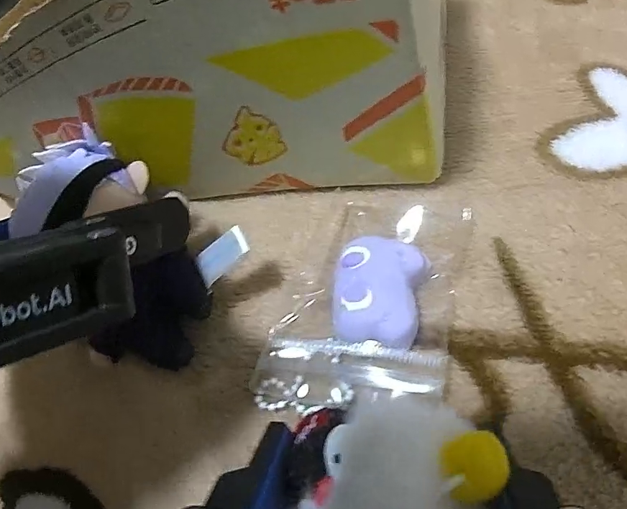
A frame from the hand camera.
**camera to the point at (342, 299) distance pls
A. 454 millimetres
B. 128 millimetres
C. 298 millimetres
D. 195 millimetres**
B.

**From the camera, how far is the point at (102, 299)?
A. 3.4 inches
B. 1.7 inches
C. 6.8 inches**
A.

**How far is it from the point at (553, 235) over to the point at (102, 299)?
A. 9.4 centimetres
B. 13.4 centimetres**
B.

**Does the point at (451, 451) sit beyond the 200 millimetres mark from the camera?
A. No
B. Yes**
A.

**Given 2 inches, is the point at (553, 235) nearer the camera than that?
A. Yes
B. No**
B.

